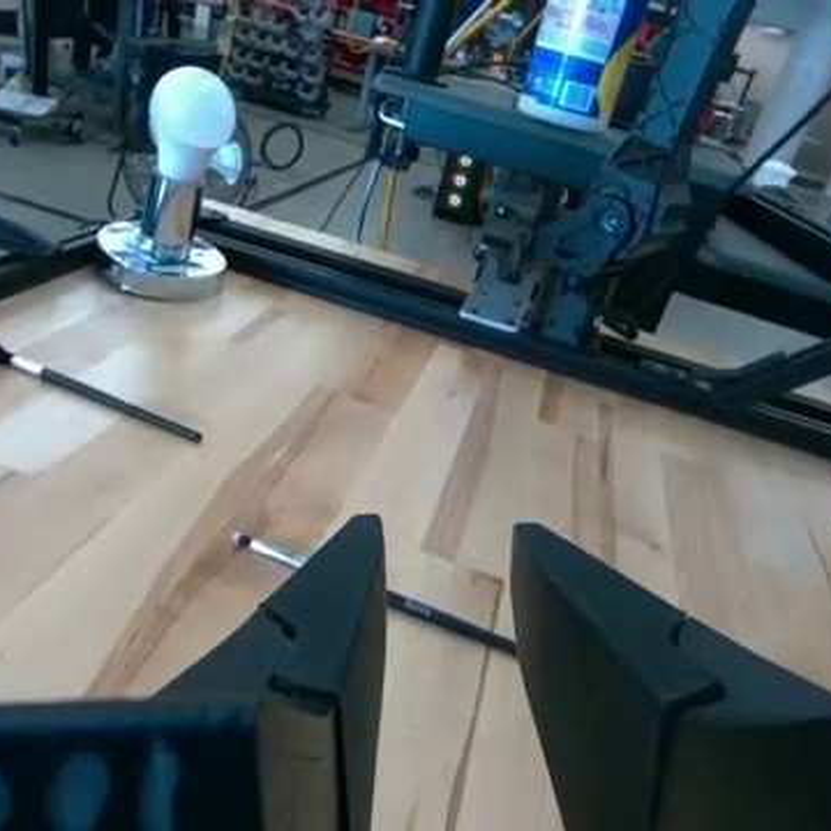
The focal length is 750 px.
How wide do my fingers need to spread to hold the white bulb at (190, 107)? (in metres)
roughly 0.056 m
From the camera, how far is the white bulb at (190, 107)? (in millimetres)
roughly 506 mm
